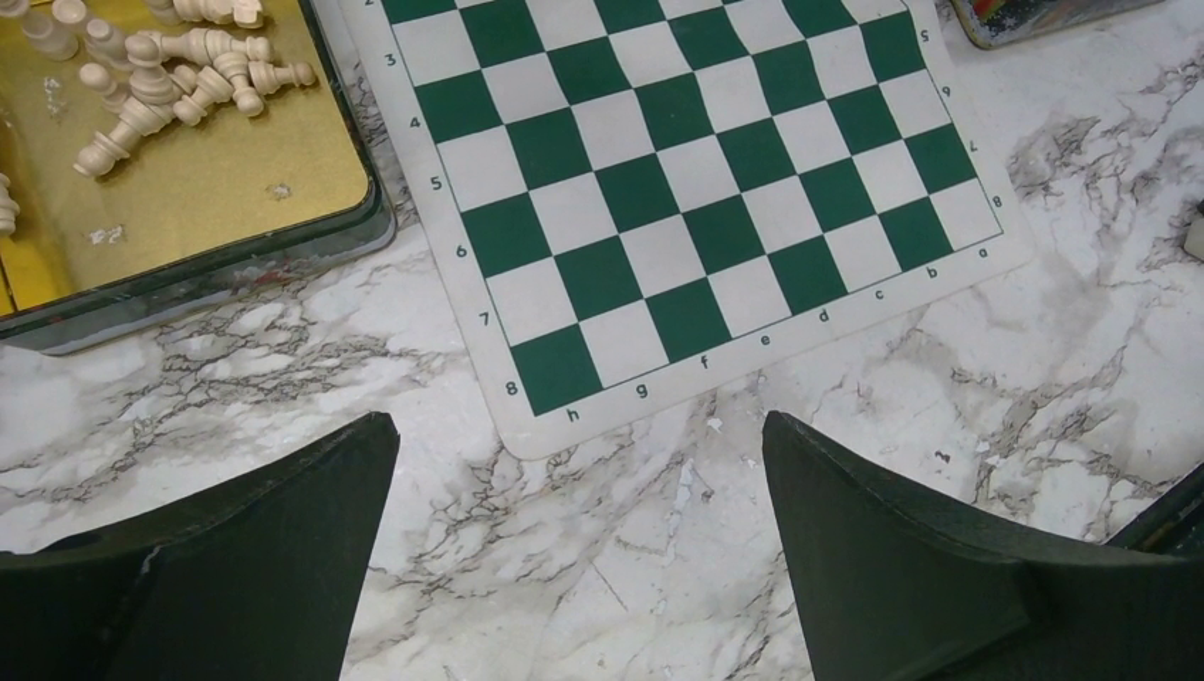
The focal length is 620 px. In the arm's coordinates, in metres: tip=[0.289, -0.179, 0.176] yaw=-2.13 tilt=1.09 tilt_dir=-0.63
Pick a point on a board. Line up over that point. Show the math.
Board: at (709, 180)
Where the gripper would land: (544, 452)
Gap right in the picture: about 0.087 m
Gap up in the picture: about 0.149 m
Picture right, in the arm's axes = (cos(yaw), sin(yaw)) = (cos(-2.13), sin(-2.13)) = (-0.531, -0.848)
Picture up, in the arm's axes = (-sin(yaw), cos(yaw)) = (0.848, -0.531)
Move = gap right * picture right + gap up * picture up = 0.087 * (-0.531, -0.848) + 0.149 * (0.848, -0.531) = (0.080, -0.153) m
Target = tip + move = (0.289, -0.179) + (0.080, -0.153) = (0.369, -0.332) m
Length of the move = sqrt(0.080^2 + (-0.153)^2) = 0.173 m
Lined up to begin with (within 0.02 m)? 0.173 >= 0.02, so no
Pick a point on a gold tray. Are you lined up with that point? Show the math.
Gold tray: at (223, 180)
Where the gripper would land: (544, 452)
Gap right in the picture: about -0.159 m
Gap up in the picture: about 0.129 m
Picture right, in the arm's axes = (cos(yaw), sin(yaw)) = (cos(-2.13), sin(-2.13)) = (-0.531, -0.848)
Picture up, in the arm's axes = (-sin(yaw), cos(yaw)) = (0.848, -0.531)
Move = gap right * picture right + gap up * picture up = -0.159 * (-0.531, -0.848) + 0.129 * (0.848, -0.531) = (0.194, 0.066) m
Target = tip + move = (0.289, -0.179) + (0.194, 0.066) = (0.483, -0.113) m
Length of the move = sqrt(0.194^2 + 0.066^2) = 0.205 m
Lined up (within 0.02 m)? 0.205 >= 0.02, so no
